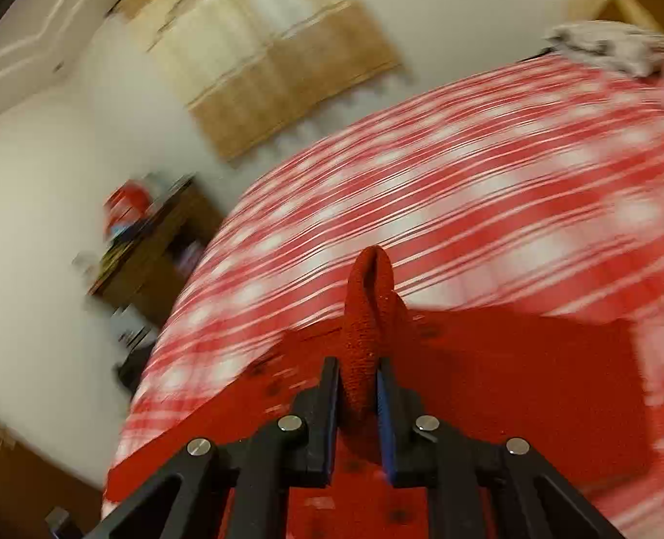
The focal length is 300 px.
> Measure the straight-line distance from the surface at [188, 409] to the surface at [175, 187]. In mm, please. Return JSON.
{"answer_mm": 2330}
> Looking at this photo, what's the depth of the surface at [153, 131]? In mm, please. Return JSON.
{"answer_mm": 2112}
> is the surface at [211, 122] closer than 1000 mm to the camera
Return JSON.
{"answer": false}
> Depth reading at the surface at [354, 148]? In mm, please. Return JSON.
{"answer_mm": 940}
